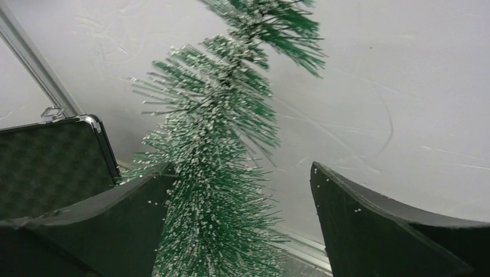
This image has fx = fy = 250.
**Question:** Would the centre of the photo get closer to the black case at (58, 164) if the black case at (58, 164) were nudged slightly rightward?
**Answer:** yes

**Question:** Would shoving the black case at (58, 164) leftward bring it closer to the middle of the picture?
**Answer:** no

